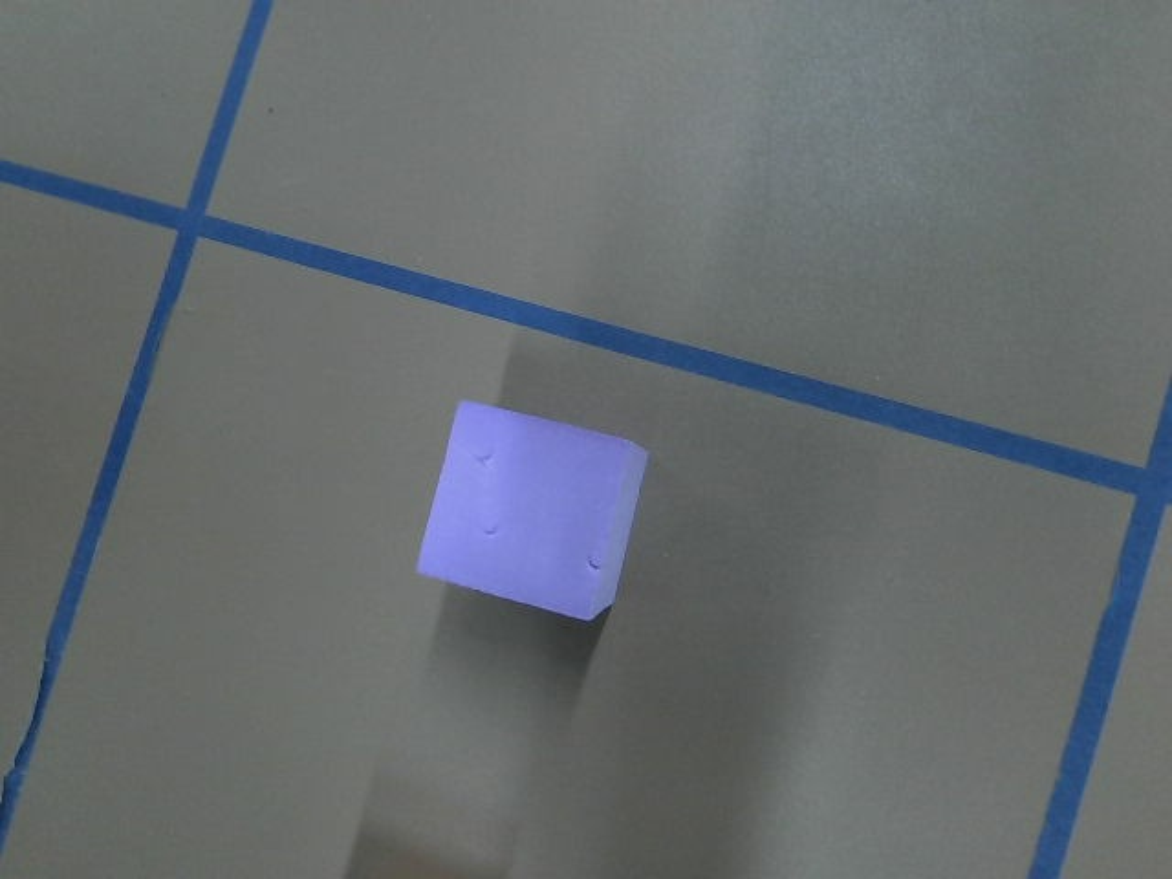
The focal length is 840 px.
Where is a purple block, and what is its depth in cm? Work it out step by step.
Position in the image: (535, 493)
Edges: (511, 599), (555, 421)
Apparent size = sqrt((555 - 511)**2 + (599 - 421)**2) = 183 px
True size ~ 6.0 cm
Depth = focal length * true size / apparent size = 840 * 6.0 / 183 = 27.5 cm
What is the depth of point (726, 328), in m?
0.333
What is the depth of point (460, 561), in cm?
28.0
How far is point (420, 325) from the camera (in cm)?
35.4
